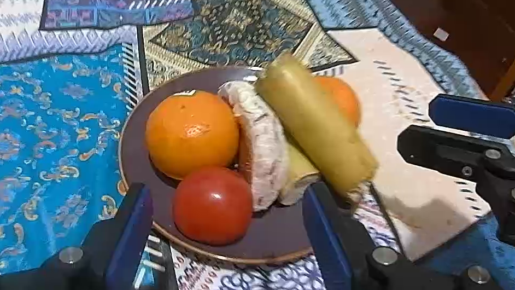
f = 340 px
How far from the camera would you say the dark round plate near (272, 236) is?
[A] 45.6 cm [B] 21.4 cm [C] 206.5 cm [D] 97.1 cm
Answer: B
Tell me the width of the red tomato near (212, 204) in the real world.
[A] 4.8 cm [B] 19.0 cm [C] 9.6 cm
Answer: A
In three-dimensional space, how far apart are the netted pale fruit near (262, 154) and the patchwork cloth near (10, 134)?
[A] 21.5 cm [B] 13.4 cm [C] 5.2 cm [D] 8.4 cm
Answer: A
